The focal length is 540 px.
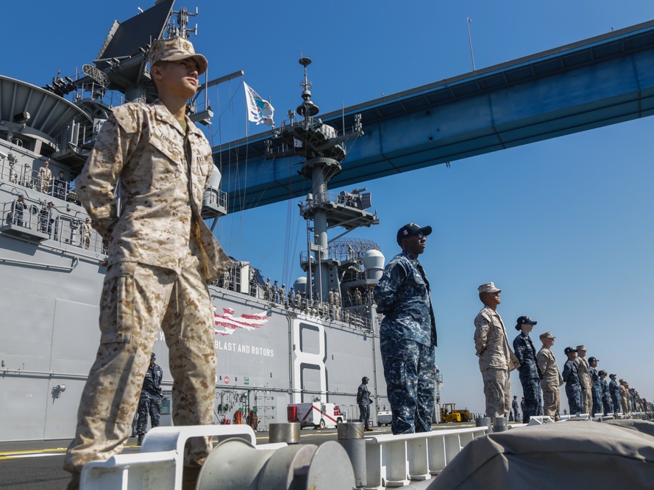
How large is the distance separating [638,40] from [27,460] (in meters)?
21.2

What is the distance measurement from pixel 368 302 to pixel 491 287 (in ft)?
76.8

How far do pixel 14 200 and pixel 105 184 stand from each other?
13.8 m

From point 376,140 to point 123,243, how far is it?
22130 mm

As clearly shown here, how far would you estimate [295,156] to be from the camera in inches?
1042

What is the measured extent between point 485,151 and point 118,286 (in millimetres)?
22340

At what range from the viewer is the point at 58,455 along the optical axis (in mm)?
6823

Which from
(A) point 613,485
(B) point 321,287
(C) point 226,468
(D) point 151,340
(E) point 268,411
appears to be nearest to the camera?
(A) point 613,485

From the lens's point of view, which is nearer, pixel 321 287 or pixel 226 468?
pixel 226 468

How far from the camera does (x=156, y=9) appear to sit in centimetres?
2138

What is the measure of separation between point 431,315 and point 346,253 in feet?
95.5

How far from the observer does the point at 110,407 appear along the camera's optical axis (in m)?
2.01

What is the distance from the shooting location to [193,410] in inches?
91.6

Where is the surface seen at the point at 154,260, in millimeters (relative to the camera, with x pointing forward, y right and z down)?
(2249, -721, 65)

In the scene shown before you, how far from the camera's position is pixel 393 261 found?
444 centimetres

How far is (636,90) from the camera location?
61.4 feet

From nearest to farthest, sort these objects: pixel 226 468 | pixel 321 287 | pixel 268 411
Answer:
pixel 226 468 < pixel 268 411 < pixel 321 287

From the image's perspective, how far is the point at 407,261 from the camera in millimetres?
4491

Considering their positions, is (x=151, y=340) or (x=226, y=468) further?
(x=151, y=340)

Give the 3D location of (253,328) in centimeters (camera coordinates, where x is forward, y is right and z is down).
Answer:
(1990, -272, 311)

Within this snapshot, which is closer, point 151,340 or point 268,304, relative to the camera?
point 151,340

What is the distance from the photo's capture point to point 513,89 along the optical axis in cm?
2079

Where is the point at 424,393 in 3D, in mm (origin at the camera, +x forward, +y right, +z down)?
(4340, 797, 1209)
